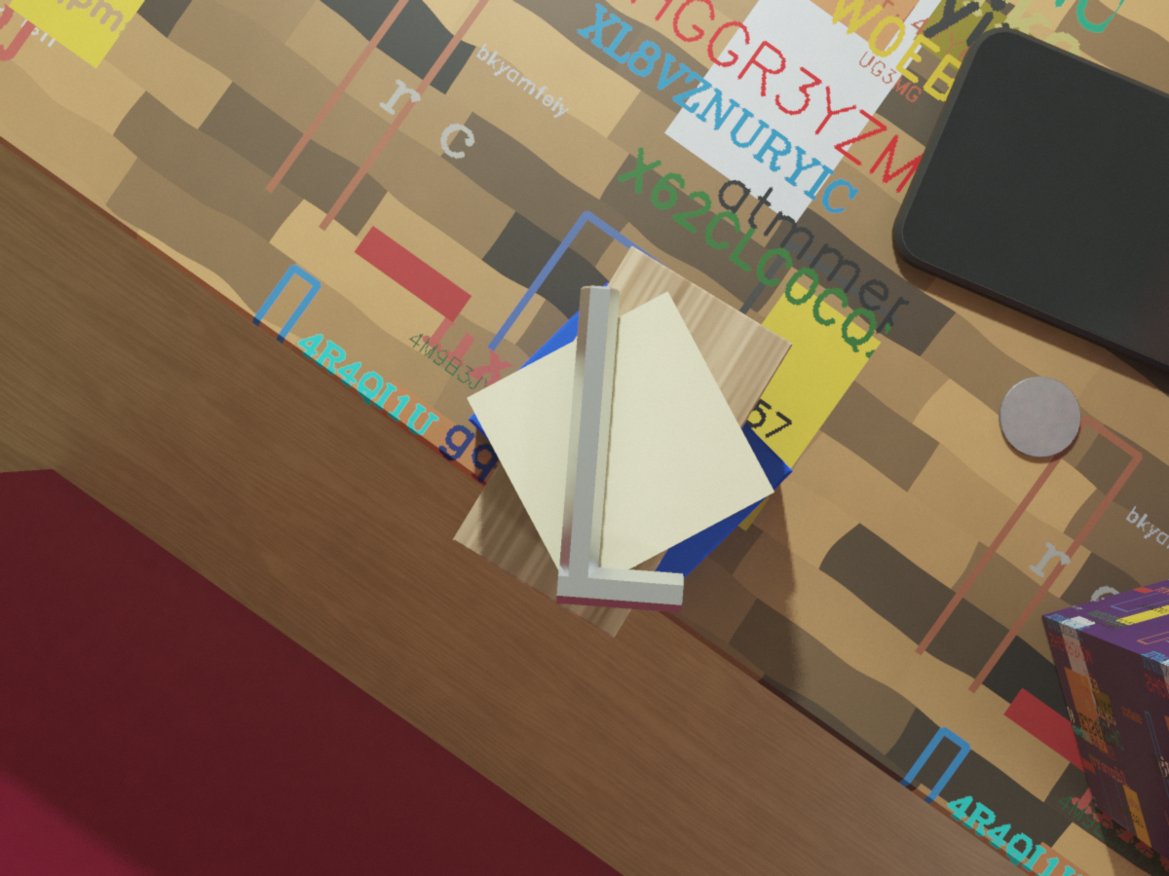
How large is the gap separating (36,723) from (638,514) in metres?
0.65

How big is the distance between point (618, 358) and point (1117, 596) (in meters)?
0.21

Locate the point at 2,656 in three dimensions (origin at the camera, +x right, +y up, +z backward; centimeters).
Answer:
(-36.8, -13.8, -89.8)

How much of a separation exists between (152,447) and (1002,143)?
3.619 feet

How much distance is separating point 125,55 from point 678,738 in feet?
3.47

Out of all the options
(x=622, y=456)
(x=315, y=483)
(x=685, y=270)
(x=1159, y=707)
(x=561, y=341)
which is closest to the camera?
(x=622, y=456)

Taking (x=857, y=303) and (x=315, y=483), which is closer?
(x=857, y=303)

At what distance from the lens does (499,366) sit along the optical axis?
43.6cm

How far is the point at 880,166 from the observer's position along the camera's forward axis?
1.430ft

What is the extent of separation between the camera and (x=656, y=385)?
307mm

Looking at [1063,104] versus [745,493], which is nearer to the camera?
[745,493]

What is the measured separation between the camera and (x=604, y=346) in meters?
0.30

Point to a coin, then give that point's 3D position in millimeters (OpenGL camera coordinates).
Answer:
(1039, 417), at (139, 6, -434)

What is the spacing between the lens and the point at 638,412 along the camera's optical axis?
307 millimetres

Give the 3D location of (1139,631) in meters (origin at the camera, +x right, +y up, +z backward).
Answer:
(0.149, -0.052, -0.382)

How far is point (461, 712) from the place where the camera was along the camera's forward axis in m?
1.38

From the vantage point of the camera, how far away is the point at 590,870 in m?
1.32

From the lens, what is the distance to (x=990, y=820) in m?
0.44
